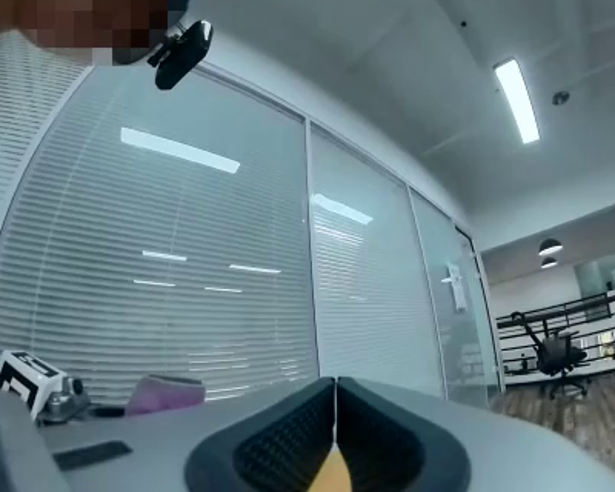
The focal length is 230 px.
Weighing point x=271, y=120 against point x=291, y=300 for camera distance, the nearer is point x=291, y=300.
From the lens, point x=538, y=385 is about 6.0 ft away.
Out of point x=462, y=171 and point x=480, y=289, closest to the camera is point x=480, y=289.
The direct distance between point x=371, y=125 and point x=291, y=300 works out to 6.1 ft.
